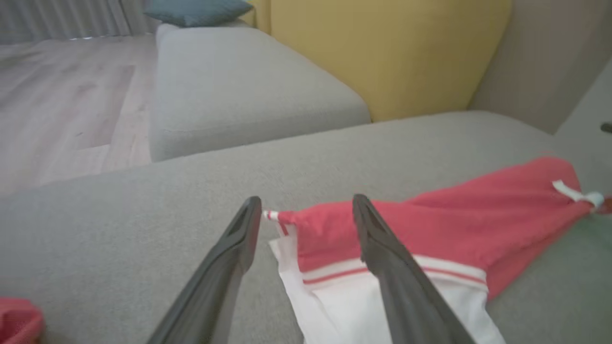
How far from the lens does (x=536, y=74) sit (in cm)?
57.8

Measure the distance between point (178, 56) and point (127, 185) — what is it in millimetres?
674

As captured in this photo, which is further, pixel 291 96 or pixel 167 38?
pixel 167 38

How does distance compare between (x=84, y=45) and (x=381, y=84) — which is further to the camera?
(x=84, y=45)

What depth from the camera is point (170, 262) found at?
213 millimetres

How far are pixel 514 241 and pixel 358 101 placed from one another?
1.717ft

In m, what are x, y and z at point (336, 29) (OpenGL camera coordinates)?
(0.101, 0.513, -0.776)

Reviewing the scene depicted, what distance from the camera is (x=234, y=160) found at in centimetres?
34.4

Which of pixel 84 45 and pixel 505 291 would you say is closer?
pixel 505 291

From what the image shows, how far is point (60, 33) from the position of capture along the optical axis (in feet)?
7.69

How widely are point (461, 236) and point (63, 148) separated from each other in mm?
1382

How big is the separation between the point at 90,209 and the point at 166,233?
0.378 feet

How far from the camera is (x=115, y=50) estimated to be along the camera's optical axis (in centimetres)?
208.0

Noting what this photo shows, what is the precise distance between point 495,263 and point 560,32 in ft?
2.24

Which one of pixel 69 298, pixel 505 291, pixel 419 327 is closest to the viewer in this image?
pixel 419 327

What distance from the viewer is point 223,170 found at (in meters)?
0.32

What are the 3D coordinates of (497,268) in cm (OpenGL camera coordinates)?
(18.0, -8.1, -21.3)

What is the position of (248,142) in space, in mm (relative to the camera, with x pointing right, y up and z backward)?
(-129, 90, -525)

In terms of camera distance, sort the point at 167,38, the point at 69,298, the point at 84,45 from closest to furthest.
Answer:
the point at 69,298
the point at 167,38
the point at 84,45

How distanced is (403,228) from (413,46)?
51.8 centimetres

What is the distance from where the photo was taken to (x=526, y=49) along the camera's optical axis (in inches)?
22.90

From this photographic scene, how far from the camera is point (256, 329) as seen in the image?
177 mm

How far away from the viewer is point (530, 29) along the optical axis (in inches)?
22.12
